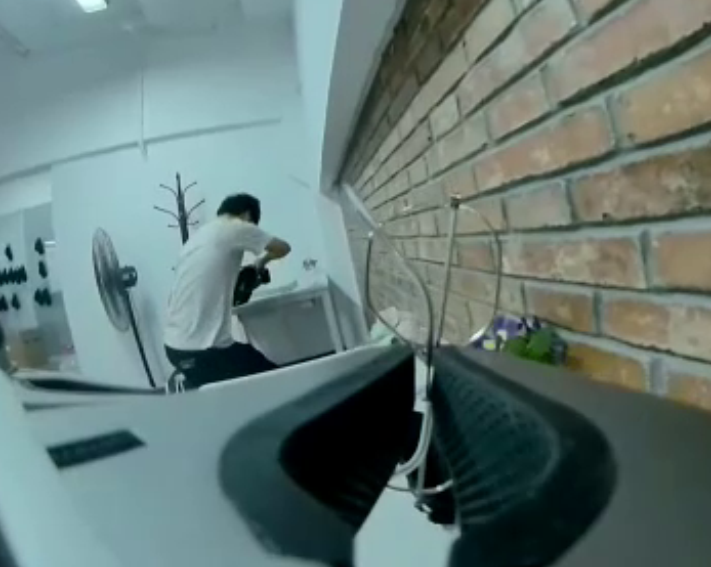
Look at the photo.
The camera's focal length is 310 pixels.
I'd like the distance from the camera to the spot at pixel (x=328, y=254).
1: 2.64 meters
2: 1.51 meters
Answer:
1
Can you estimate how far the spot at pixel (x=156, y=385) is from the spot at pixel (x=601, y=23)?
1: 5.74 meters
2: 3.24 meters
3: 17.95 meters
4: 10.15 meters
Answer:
2
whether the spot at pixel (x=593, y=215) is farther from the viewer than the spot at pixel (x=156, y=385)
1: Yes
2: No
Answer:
2
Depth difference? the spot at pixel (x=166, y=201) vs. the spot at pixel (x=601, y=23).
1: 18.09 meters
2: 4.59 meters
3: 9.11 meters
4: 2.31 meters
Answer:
4
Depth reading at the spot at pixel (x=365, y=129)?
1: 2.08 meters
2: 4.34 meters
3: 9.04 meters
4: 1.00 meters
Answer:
4
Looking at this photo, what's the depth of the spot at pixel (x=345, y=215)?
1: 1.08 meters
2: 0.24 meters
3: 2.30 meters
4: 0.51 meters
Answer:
3
